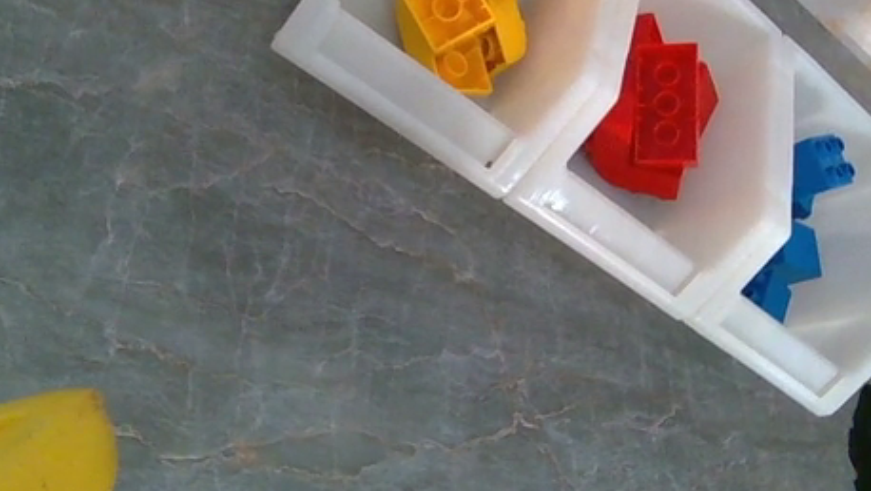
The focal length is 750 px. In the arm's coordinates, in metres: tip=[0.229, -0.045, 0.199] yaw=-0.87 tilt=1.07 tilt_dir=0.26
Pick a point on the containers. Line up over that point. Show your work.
Containers: pixel (444, 117)
Where the gripper would land: (110, 480)
Error right in the picture ~ 0.097 m
Error up in the picture ~ 0.142 m
Picture right, in the arm's axes = (cos(yaw), sin(yaw)) = (cos(-0.87), sin(-0.87)) = (0.645, -0.764)
Picture up, in the arm's axes = (-sin(yaw), cos(yaw)) = (0.764, 0.645)
Move = error right * picture right + error up * picture up = 0.097 * (0.645, -0.764) + 0.142 * (0.764, 0.645) = (0.171, 0.017) m
Goal = tip + move = (0.229, -0.045) + (0.171, 0.017) = (0.400, -0.028) m
Distance to move = sqrt(0.171**2 + 0.017**2) = 0.172 m
Lined up already (within 0.02 m)? 0.172 >= 0.02, so no
